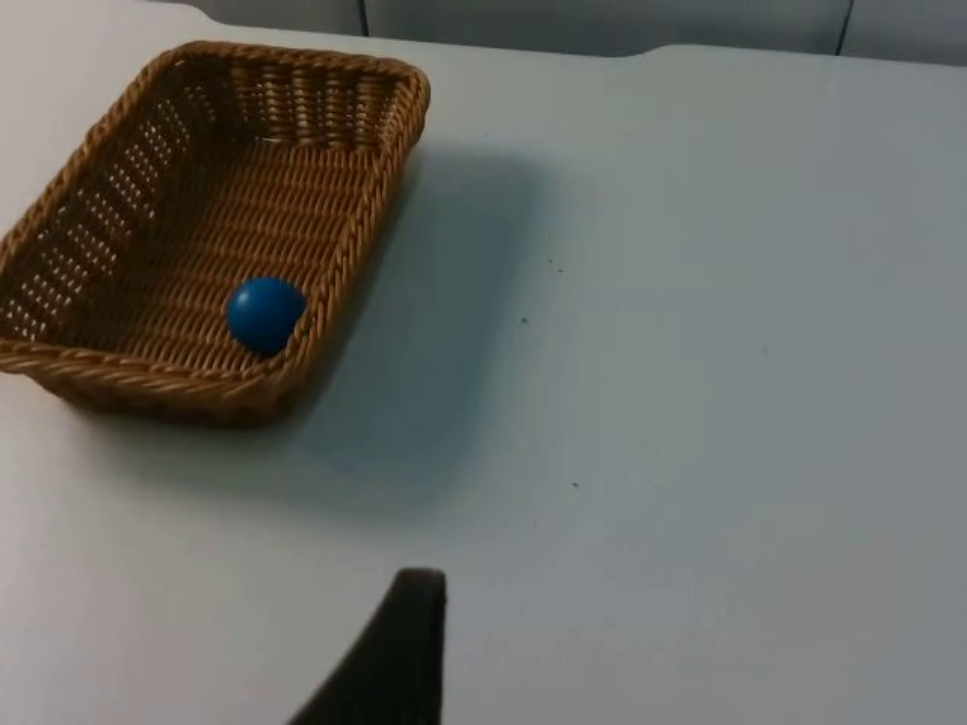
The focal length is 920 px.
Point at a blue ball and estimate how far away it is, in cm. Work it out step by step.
Location: (266, 308)
Endpoints: (245, 346), (279, 280)
Span in pixels = √((279 - 245)² + (346 - 280)²) = 74 px
Actual span ≈ 4.0 cm
Distance = focal length × actual span / span in pixels = 920 × 4.0 / 74 = 49.7 cm
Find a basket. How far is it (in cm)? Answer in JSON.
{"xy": [244, 162], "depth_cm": 63.4}
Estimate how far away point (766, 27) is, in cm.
73.8
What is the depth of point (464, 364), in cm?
50.5
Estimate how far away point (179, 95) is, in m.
0.604
